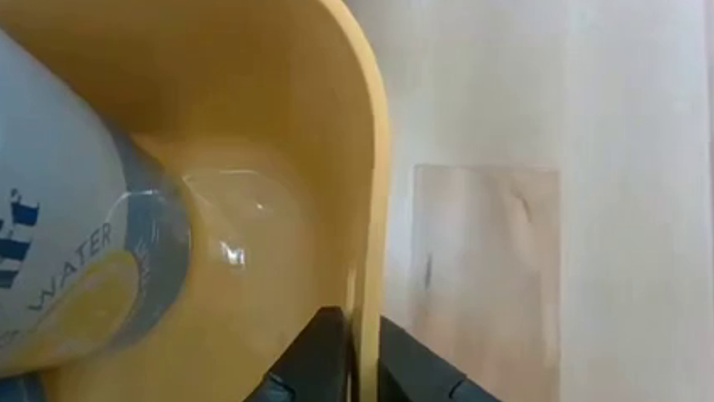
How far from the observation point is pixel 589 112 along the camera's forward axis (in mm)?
174

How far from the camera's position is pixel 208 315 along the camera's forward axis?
153 mm

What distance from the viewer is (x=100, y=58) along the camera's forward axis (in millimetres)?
120

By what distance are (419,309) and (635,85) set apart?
0.094 metres

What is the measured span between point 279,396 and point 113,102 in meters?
0.100

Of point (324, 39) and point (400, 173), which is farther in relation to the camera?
point (400, 173)

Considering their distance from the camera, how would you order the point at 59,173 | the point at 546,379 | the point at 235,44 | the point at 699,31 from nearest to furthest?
the point at 59,173 → the point at 235,44 → the point at 546,379 → the point at 699,31

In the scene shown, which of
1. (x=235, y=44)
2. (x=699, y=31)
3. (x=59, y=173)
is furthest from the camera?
(x=699, y=31)

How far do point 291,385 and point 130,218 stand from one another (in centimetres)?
6.2

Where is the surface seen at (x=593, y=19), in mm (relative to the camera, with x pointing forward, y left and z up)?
(180, -72, 55)

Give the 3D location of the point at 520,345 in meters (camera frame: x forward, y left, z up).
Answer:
(0.161, -0.047, -0.042)

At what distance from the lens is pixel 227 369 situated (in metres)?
0.151

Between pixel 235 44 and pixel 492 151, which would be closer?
pixel 235 44

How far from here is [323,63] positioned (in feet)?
0.353

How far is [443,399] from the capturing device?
68mm

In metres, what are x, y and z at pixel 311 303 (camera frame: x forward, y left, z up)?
(0.152, 0.013, -0.029)

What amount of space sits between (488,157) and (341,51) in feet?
0.280

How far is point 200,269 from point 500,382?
0.092m

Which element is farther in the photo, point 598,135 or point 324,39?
point 598,135

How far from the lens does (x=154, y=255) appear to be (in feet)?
0.417

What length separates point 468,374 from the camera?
15.9cm

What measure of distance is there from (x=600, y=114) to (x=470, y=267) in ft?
0.201

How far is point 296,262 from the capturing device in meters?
0.154
